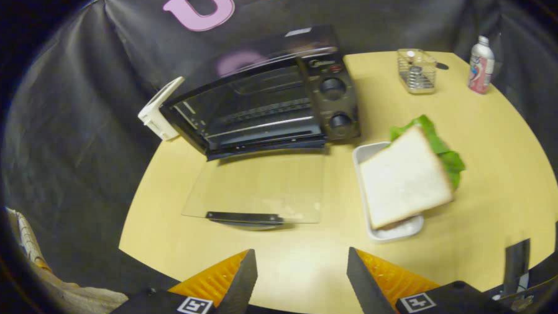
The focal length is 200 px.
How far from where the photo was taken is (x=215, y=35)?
66.9cm

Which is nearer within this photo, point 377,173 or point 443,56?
point 377,173

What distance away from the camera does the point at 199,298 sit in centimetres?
7.2

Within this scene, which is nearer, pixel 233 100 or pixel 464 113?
pixel 464 113

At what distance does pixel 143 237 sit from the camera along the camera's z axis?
0.417 metres

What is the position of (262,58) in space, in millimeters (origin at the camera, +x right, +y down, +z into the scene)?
(-29, -171, 274)

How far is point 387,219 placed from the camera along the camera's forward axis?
20.6 centimetres

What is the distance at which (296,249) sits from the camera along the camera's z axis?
0.893 ft

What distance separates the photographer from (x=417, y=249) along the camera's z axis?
200mm

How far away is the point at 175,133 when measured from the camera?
0.634 metres

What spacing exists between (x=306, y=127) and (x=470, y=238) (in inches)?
13.84

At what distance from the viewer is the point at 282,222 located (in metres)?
0.274

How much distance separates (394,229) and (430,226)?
0.059m

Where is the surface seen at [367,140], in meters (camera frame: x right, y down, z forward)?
(0.164, -0.038, 0.356)

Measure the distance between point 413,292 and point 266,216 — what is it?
239mm

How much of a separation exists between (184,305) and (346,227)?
0.841 feet

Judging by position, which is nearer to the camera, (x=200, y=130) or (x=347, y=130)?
(x=347, y=130)

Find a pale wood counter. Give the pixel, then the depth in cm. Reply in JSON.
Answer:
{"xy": [300, 280], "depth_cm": 23.6}
